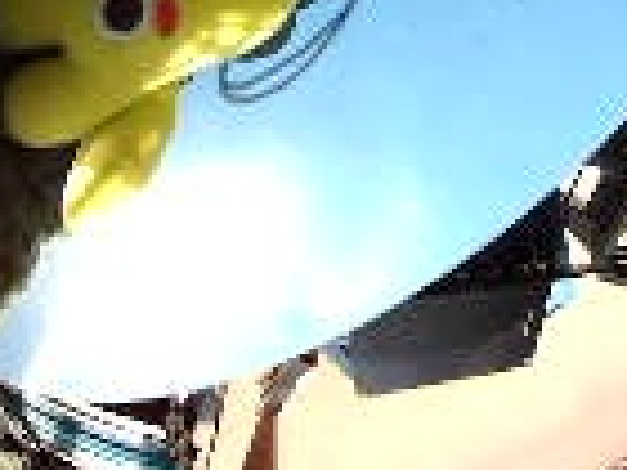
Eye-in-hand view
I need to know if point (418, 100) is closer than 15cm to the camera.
Yes
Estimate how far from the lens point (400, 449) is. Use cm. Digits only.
168.3
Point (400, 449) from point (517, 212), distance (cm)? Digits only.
199.0
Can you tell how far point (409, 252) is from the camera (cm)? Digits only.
14.0
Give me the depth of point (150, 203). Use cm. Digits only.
13.8
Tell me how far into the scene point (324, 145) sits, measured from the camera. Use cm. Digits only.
12.1
